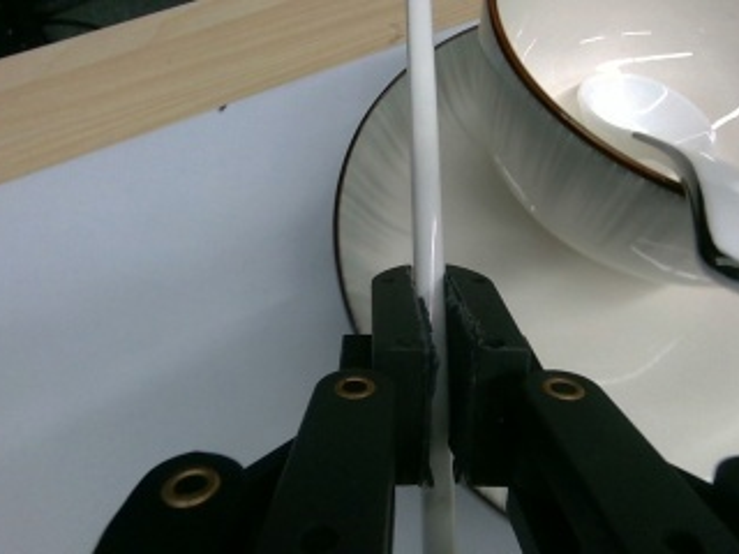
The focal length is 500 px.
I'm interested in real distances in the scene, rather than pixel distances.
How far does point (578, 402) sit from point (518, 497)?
0.02m

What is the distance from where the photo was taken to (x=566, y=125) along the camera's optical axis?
9.8cm

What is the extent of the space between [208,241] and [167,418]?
0.195ft

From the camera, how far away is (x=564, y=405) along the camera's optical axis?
6.6 centimetres

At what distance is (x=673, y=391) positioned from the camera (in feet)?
0.46

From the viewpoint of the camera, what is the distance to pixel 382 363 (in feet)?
0.26

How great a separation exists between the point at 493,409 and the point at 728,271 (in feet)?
0.12

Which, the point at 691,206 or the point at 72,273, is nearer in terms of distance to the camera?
the point at 691,206

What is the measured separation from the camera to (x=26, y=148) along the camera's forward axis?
218 millimetres

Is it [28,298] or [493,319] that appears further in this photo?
[28,298]

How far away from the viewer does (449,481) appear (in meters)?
0.09

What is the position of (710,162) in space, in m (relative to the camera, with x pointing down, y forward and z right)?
(-0.021, 0.088, 0.061)

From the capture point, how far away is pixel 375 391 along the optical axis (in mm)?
73

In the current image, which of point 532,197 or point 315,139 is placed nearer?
point 532,197

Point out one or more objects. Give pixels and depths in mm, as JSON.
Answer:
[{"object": "white spoon", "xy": [703, 197], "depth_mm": 75}, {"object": "thin white chopstick", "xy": [426, 174], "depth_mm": 115}]

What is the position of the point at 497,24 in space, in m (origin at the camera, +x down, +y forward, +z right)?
(-0.056, 0.110, 0.028)

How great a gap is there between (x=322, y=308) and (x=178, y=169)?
0.256 ft

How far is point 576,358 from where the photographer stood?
0.15m
